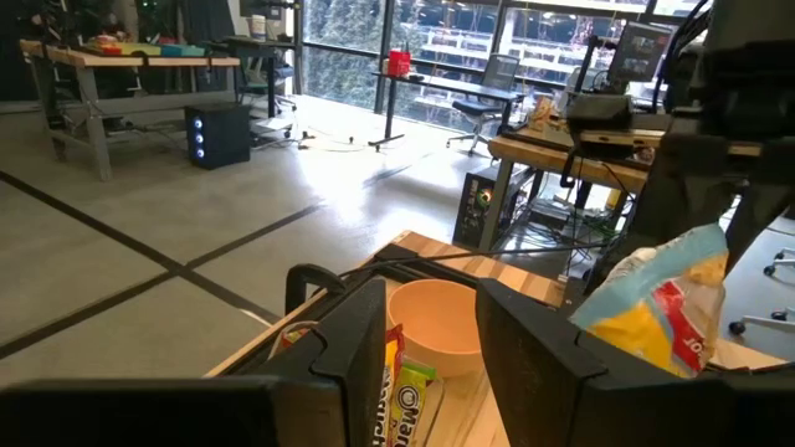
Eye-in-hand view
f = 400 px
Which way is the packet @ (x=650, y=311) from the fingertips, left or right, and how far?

My estimate is 112 mm right.

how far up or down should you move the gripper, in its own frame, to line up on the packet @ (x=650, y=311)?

It's 50 mm down in the gripper's frame.

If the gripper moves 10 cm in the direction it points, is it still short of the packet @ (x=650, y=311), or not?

no

